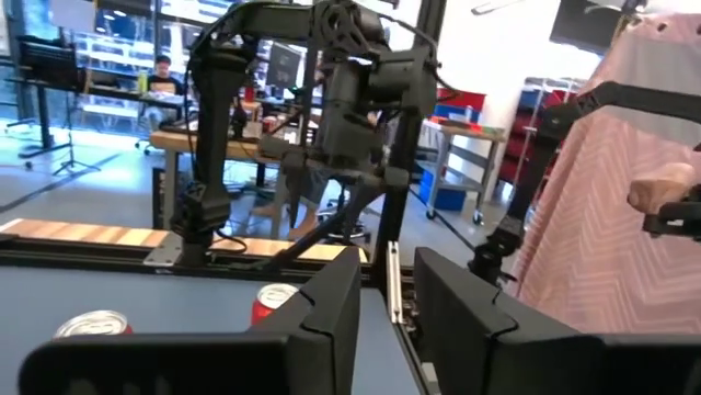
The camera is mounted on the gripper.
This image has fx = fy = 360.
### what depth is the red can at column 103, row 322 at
33.8 centimeters

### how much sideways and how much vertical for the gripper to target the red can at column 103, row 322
left: 25.2 centimeters, down: 17.0 centimeters

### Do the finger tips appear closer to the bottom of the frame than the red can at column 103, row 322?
no

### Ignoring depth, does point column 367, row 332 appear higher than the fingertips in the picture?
no

